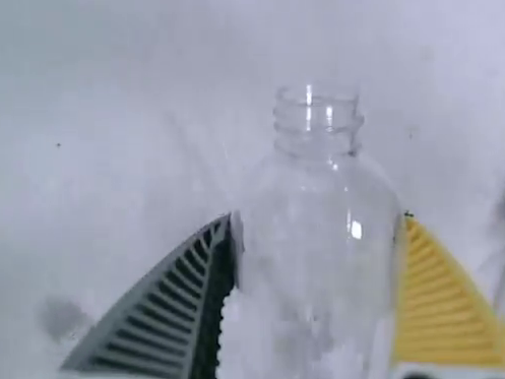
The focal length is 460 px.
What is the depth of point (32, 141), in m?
0.176
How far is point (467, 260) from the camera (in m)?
0.202
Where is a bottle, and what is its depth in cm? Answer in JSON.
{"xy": [313, 282], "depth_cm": 11.1}
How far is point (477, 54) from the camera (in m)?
0.198
